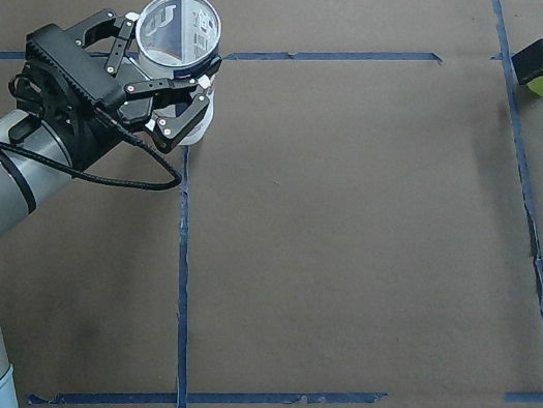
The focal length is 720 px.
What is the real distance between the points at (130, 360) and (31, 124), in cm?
32.4
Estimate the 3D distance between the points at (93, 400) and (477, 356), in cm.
41.0
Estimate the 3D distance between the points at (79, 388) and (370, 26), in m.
0.551
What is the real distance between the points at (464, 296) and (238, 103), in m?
0.338
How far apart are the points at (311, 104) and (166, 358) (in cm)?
34.2
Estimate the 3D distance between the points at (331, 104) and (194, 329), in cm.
31.5
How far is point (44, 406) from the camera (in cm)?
75.5
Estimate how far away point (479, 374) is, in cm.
76.6
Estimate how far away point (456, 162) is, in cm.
85.3
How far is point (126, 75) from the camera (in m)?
0.636
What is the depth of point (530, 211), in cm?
82.9
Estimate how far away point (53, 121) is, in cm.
56.6
